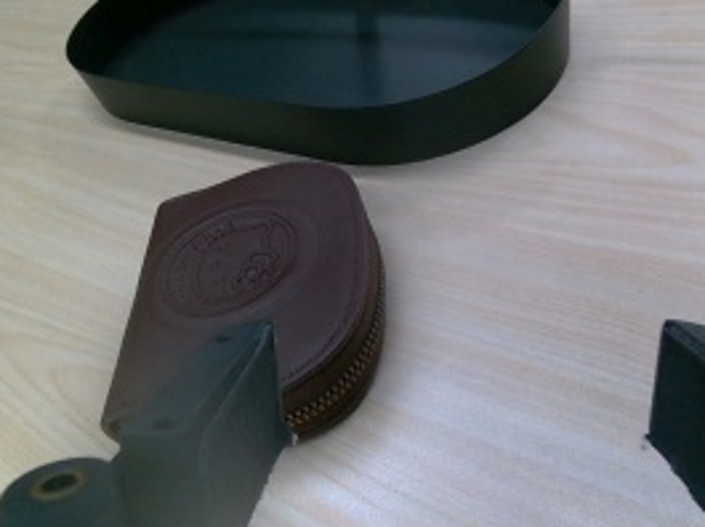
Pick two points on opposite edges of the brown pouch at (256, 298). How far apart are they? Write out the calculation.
Physical span ≈ 8.4 cm
Endpoints: (137, 300), (382, 297)
Span in the image = √((382 − 137)² + (300 − 297)²) = 245 px
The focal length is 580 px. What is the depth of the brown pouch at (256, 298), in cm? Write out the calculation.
Depth = focal length × physical span ÷ span in the image = 580 × 8.4 ÷ 245 = 19.9 cm
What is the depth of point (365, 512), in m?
0.162
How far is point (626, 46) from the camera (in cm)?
26.1
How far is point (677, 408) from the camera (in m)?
0.091
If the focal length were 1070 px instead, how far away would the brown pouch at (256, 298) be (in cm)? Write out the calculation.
Depth = focal length × physical span ÷ span in the image = 1070 × 8.4 ÷ 245 = 36.7 cm
